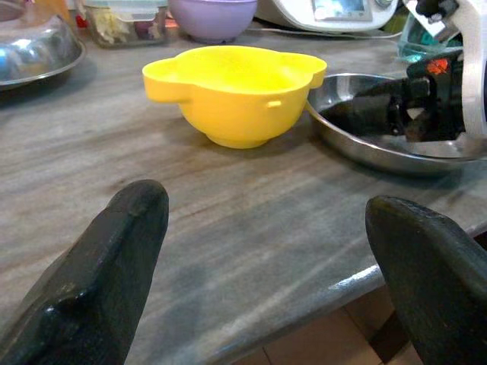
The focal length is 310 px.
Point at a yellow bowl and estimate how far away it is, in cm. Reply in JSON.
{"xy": [235, 91], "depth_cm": 19.4}
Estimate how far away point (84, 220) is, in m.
0.18
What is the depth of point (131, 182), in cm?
20.7
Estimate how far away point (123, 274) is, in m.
0.07
